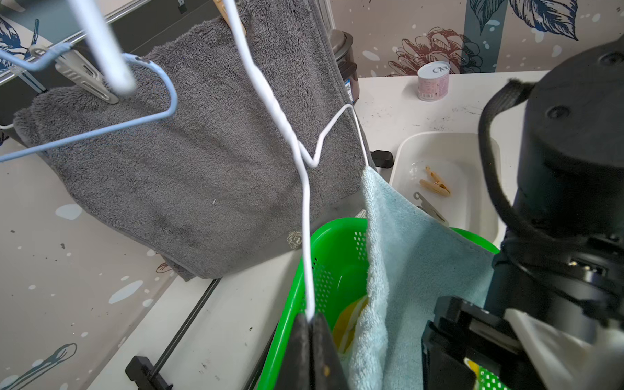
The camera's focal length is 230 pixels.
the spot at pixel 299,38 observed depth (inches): 10.2
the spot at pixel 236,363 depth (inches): 15.7
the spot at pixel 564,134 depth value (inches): 3.9
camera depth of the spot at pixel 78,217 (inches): 17.2
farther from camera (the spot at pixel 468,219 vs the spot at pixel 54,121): spot at pixel 468,219
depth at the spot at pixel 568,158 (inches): 3.8
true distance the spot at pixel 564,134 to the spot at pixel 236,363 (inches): 19.0
